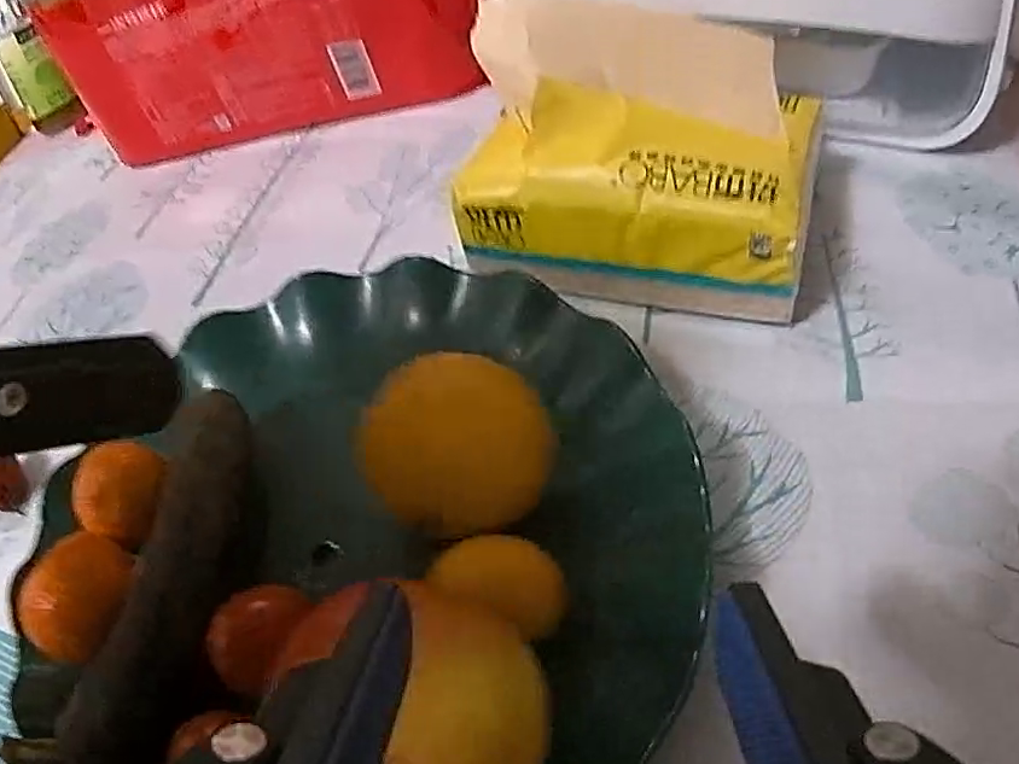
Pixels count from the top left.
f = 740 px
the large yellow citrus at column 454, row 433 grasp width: 5.5 centimetres.
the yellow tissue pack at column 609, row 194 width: 7.7 centimetres.
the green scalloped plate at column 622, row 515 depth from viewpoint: 21.3 centimetres.
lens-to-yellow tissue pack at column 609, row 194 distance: 25.3 centimetres.
